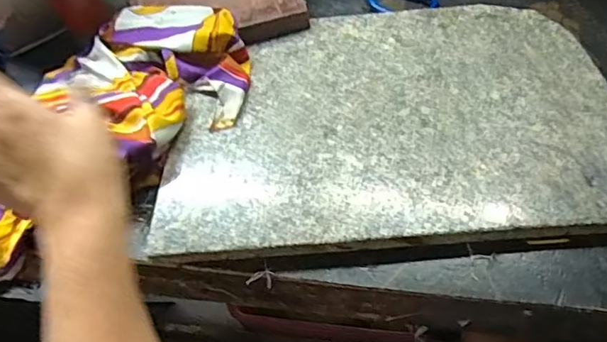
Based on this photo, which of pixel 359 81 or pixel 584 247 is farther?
pixel 359 81

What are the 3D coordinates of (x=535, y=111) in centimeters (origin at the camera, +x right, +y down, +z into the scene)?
(20.7, -5.3, 42.1)

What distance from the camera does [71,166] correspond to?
33.3cm

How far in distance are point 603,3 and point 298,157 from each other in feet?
1.213

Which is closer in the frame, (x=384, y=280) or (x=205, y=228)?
(x=384, y=280)

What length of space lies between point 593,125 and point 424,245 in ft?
0.604

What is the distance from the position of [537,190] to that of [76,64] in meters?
0.462

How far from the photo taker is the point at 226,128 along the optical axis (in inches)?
18.73

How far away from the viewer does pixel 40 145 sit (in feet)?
1.110

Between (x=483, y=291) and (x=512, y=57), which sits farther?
(x=512, y=57)

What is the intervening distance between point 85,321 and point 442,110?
322mm

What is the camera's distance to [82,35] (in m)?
0.585

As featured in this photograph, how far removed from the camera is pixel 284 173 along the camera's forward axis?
43.3cm

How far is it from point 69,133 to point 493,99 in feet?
1.103

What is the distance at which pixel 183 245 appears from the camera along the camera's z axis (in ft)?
1.344

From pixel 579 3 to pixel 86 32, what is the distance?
1.734 ft

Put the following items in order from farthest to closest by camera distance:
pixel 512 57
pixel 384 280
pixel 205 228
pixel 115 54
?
pixel 115 54 → pixel 512 57 → pixel 205 228 → pixel 384 280

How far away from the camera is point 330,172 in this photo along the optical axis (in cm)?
42.5

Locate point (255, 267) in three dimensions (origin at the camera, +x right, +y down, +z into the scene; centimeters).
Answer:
(-3.7, 8.0, 40.7)

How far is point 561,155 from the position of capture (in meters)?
0.389

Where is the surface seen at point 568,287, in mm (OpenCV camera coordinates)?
(201, 87, 342)

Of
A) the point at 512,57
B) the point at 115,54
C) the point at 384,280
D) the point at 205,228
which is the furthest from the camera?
the point at 115,54

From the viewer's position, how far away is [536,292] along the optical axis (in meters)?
0.346
